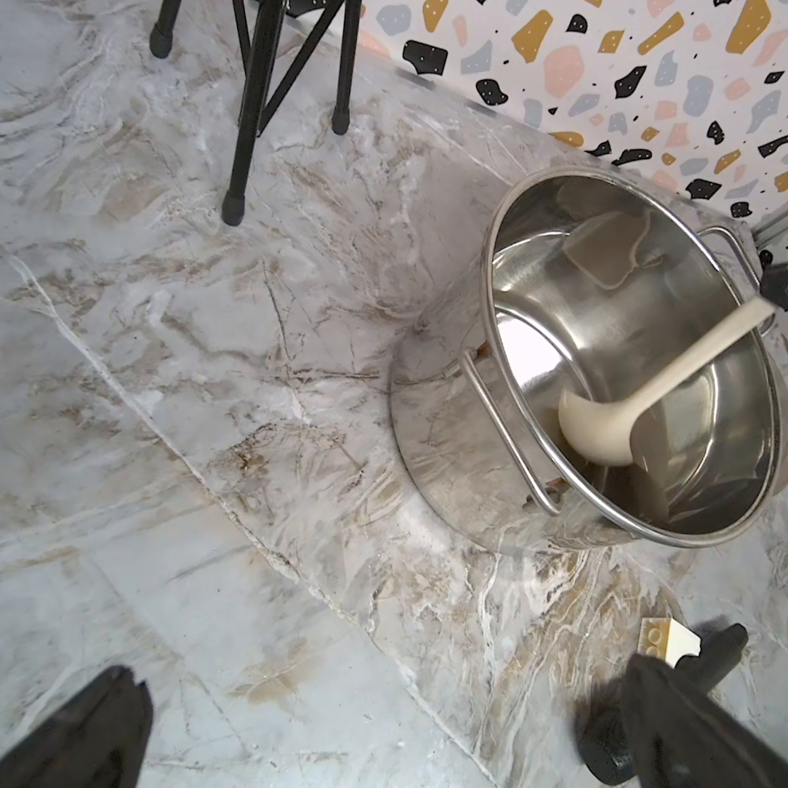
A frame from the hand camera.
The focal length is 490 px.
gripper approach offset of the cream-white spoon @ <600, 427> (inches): 12.1
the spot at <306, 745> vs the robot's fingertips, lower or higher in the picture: lower
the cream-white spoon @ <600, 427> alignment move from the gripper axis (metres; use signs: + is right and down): [0.183, 0.114]
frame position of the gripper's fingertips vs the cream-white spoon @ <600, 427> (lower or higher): lower
